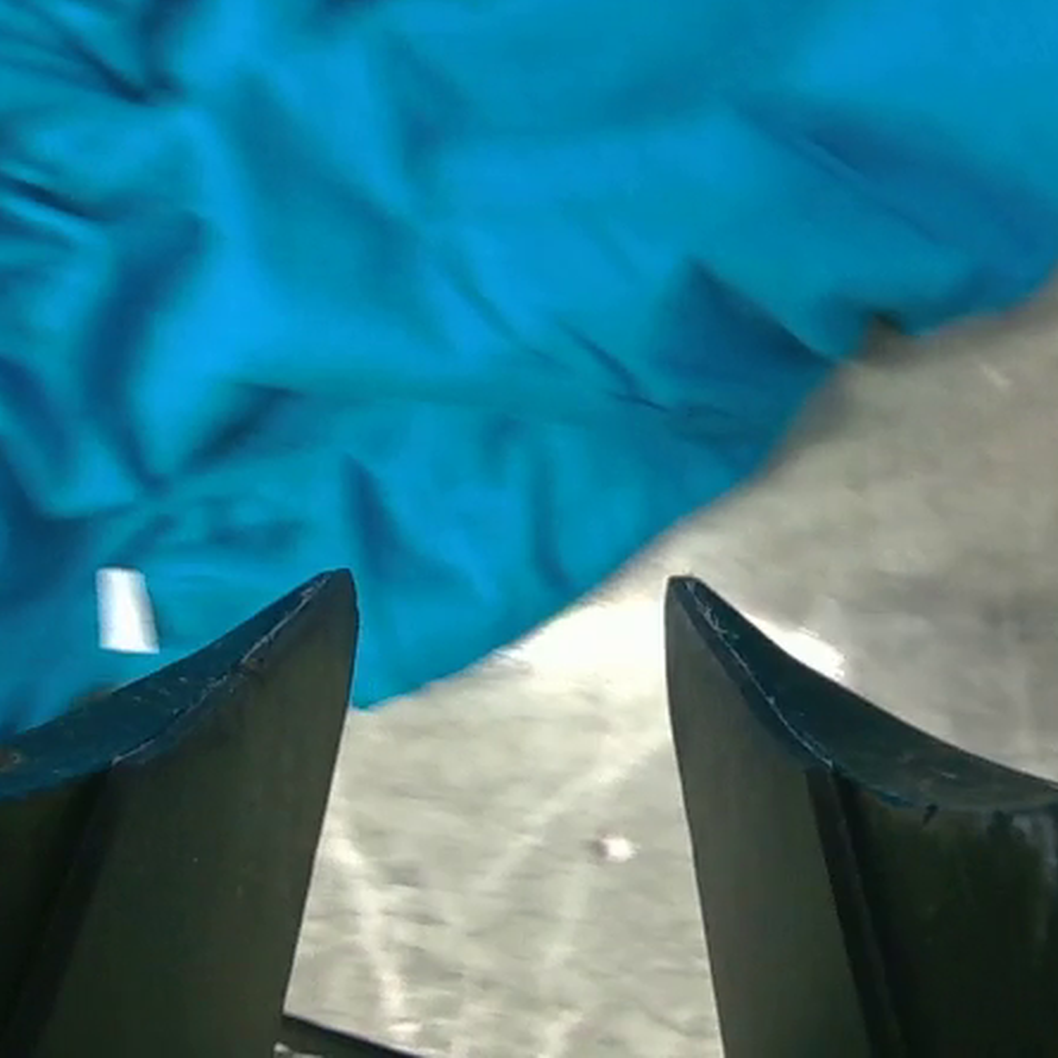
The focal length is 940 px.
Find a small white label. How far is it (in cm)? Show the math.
Location: (127, 619)
Endpoints: (128, 569), (128, 652)
Apparent size = 652 − 569 = 83 px
Actual size ≈ 2.5 cm
Depth = focal length × actual size ÷ apparent size = 940 × 2.5 ÷ 83 = 28.3 cm
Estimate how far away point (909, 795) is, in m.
0.07
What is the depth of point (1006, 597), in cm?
17.7
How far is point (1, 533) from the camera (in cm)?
28.5
